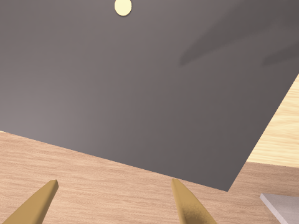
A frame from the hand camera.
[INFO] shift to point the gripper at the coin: 0 in right, 5 in up
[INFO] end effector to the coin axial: 5 in
